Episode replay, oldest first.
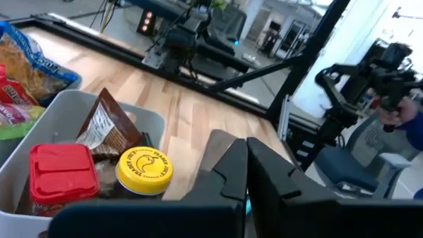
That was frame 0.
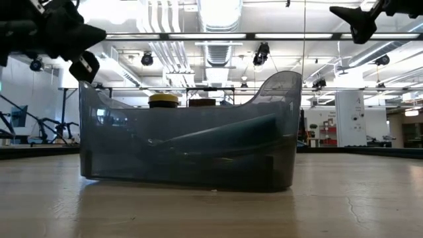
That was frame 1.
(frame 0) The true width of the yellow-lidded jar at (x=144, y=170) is 4.6 centimeters.
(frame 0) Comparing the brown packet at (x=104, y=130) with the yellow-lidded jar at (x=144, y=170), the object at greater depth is the brown packet.
